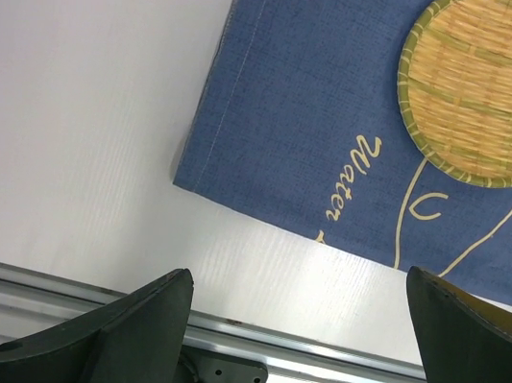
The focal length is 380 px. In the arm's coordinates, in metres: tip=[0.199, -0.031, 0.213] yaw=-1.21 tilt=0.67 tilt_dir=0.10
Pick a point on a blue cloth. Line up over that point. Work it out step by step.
Blue cloth: at (301, 83)
Where the gripper would land: (257, 202)
Error right in the image ≈ 0.040 m
Error up in the image ≈ 0.101 m
Image right, in the arm's axes = (cos(yaw), sin(yaw)) = (cos(-1.21), sin(-1.21)) = (0.353, -0.936)
Image up, in the arm's axes = (-sin(yaw), cos(yaw)) = (0.936, 0.353)
Move = error right · image right + error up · image up = 0.040 · (0.353, -0.936) + 0.101 · (0.936, 0.353) = (0.109, -0.002) m
Target = tip + move = (0.199, -0.031) + (0.109, -0.002) = (0.308, -0.033) m
Length of the move = √(0.109² + (-0.002)²) = 0.109 m
Lined up to begin with (within 0.02 m)? 0.109 ≥ 0.02, so no
